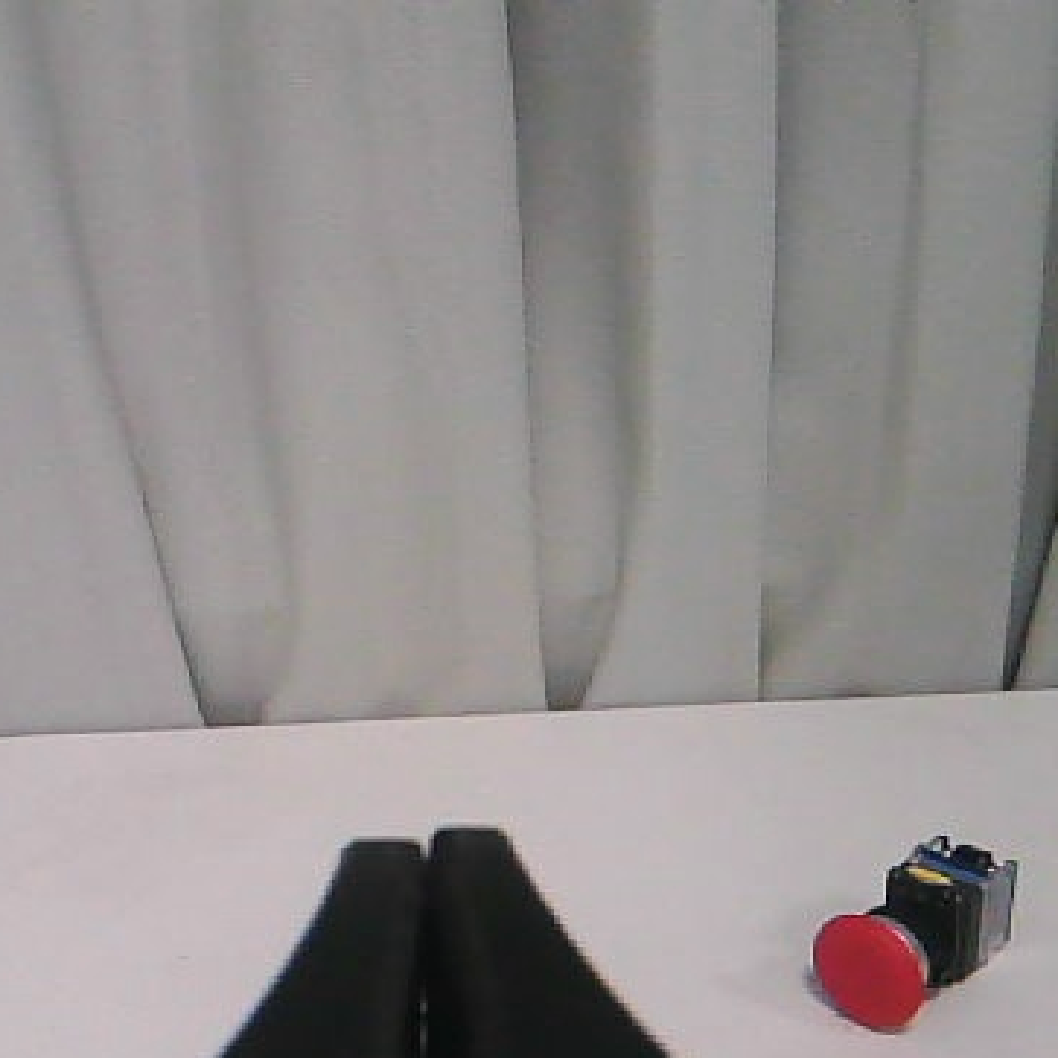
the red button @ (870, 963) - width (cm) = 3.8
